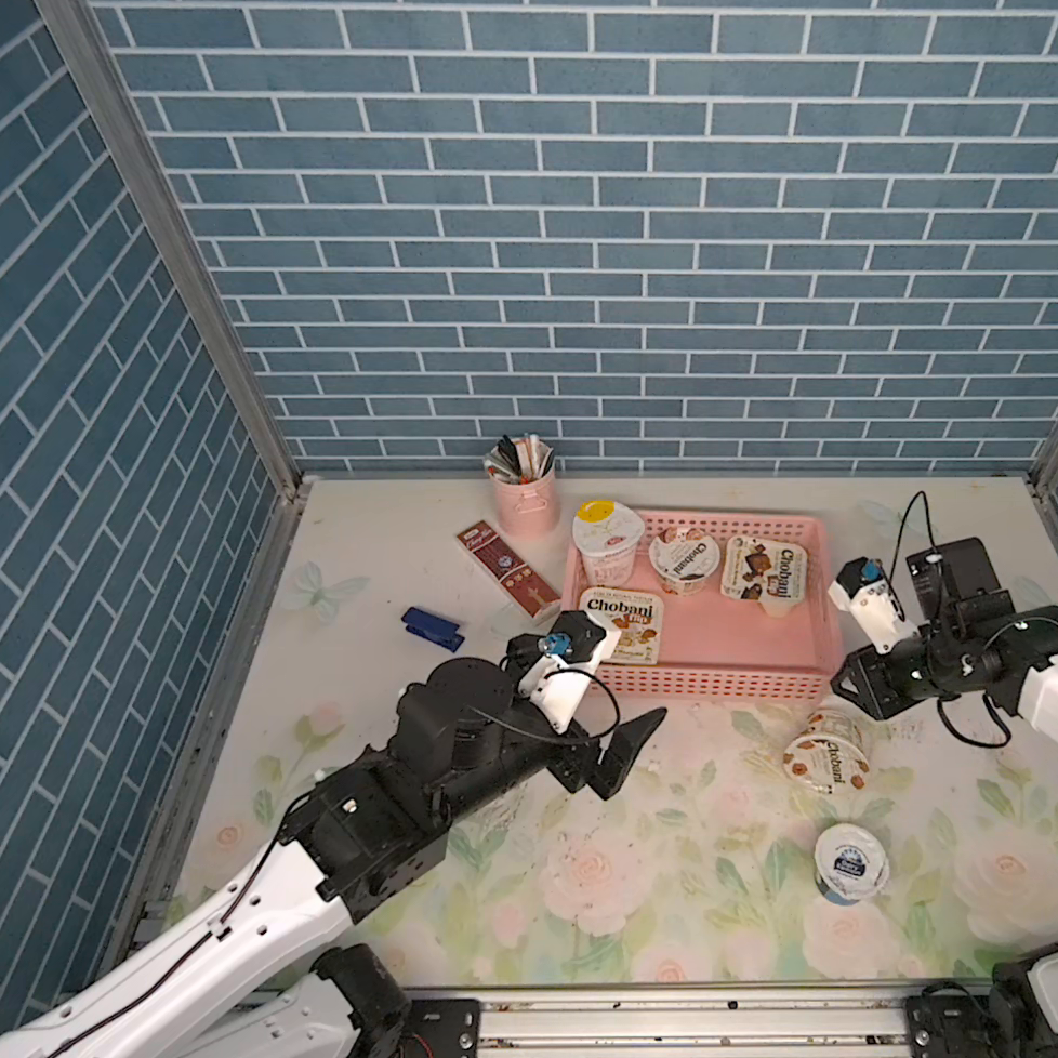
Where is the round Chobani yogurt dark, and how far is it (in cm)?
(682, 559), 105.9 cm
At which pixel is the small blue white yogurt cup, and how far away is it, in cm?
(851, 862), 81.0 cm
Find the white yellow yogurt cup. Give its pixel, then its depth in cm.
(609, 533), 102.6 cm
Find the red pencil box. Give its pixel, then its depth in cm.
(516, 576), 109.3 cm
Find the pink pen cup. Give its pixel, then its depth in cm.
(533, 508), 109.6 cm
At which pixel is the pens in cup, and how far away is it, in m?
(510, 460), 1.114 m
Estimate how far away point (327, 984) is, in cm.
64.4
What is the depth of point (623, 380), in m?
1.135
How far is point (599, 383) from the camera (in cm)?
113.9
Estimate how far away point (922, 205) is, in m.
0.942
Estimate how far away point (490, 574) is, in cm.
110.3
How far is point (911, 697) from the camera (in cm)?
73.8
